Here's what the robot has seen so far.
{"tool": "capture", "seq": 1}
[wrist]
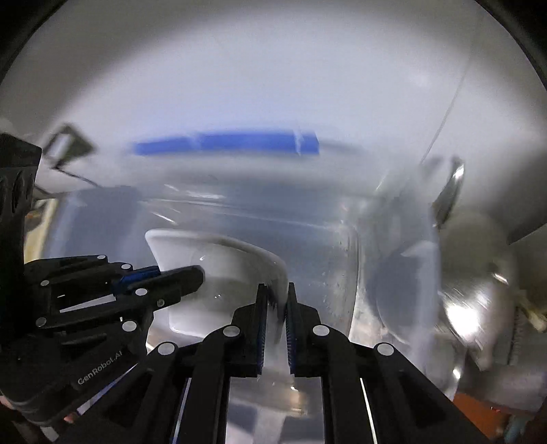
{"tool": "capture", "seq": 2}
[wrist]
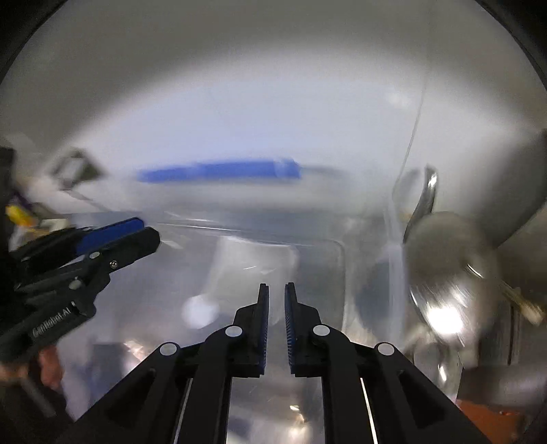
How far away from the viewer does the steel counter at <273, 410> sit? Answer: 6.9 in
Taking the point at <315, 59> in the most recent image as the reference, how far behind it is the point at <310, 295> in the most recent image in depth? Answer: 4.6 in
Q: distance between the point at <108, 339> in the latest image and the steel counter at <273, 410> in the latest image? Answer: 12.4 in
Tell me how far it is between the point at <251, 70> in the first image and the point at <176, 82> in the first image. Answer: 2.8 in
